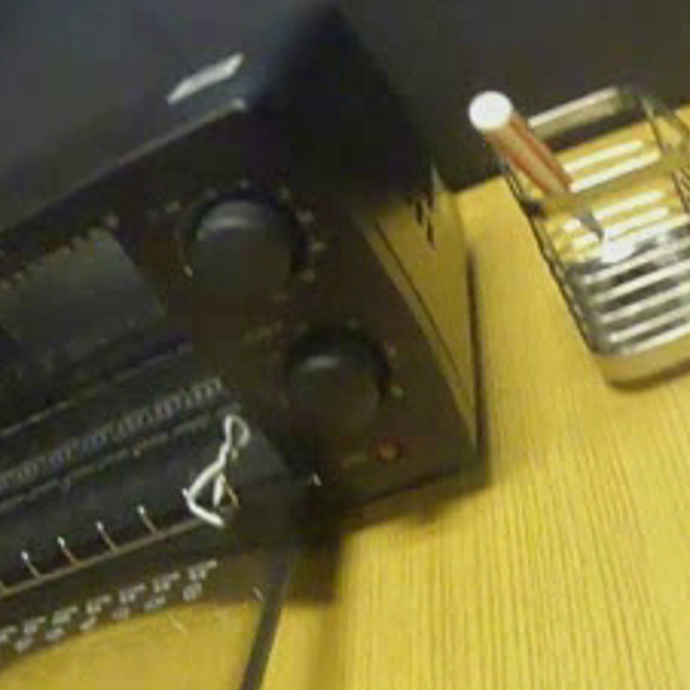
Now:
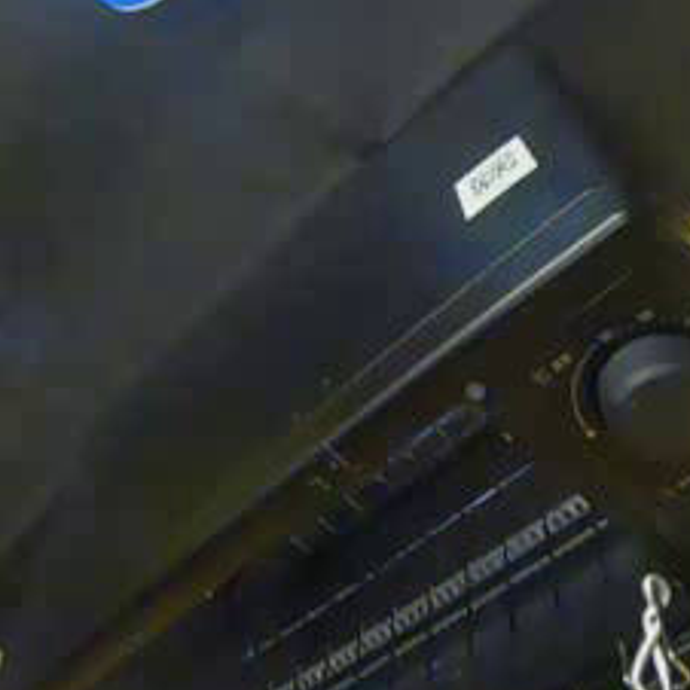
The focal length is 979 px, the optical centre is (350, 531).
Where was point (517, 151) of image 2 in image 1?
[234, 60]
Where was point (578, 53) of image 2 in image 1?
[376, 21]
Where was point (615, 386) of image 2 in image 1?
[204, 231]
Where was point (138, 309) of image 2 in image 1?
out of view
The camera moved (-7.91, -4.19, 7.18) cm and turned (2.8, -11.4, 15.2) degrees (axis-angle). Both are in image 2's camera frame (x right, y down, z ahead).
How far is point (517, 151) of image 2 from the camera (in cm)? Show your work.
In image 1: (234, 60)
Lens distortion: too large to triangulate
Estimated depth ≈ 30.1 cm
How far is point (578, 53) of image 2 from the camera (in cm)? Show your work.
In image 1: (376, 21)
Lens distortion: too large to triangulate
Estimated depth ≈ 47.5 cm
